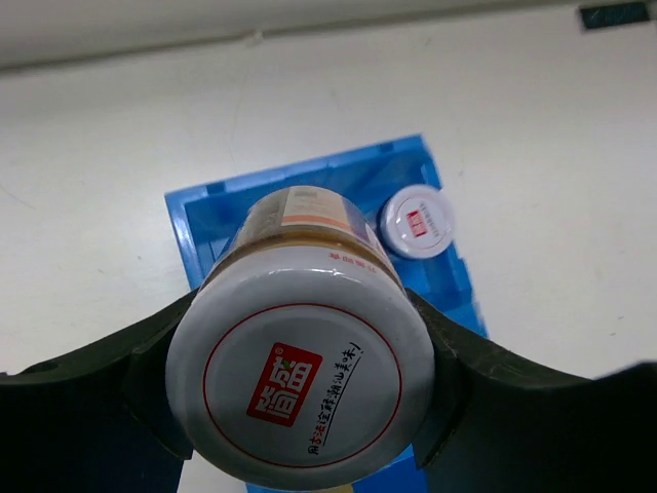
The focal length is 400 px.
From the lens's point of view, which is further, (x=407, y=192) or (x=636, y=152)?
(x=636, y=152)

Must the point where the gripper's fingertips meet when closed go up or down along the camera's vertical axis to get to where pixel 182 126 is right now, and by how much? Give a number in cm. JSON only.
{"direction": "up", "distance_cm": 14.0}

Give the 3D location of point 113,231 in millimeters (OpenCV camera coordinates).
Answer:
(-197, -18, 381)

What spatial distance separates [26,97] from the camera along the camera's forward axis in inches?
14.94

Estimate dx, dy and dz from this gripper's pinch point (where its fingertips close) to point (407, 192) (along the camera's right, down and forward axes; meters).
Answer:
(0.076, -0.064, 0.181)

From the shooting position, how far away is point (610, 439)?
4.2cm

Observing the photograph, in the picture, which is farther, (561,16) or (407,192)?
(561,16)

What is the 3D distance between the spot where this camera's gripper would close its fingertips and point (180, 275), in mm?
271

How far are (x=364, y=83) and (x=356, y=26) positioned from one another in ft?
0.224

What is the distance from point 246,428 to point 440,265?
1.087 feet

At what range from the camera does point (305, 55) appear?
43.0 centimetres

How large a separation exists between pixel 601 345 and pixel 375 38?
1.405ft

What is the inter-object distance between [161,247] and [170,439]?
0.312m

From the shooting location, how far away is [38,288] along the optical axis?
366 millimetres

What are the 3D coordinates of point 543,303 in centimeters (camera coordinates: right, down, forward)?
(24.8, 5.9, 44.5)

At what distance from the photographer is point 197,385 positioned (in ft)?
0.283

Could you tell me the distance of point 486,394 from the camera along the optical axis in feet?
0.214

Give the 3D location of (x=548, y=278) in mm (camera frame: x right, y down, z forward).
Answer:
(256, 32, 448)

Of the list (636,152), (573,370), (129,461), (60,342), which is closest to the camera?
(129,461)

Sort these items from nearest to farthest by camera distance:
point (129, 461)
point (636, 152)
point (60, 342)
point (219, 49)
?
point (129, 461) < point (60, 342) < point (219, 49) < point (636, 152)

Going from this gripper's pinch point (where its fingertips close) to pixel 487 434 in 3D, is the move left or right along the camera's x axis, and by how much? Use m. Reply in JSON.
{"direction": "right", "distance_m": 0.033}

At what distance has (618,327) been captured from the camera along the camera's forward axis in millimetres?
456

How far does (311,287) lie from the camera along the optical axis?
0.262 feet

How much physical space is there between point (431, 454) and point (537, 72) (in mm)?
511

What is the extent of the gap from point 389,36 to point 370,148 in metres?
0.213

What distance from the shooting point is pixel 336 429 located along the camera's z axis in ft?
0.298
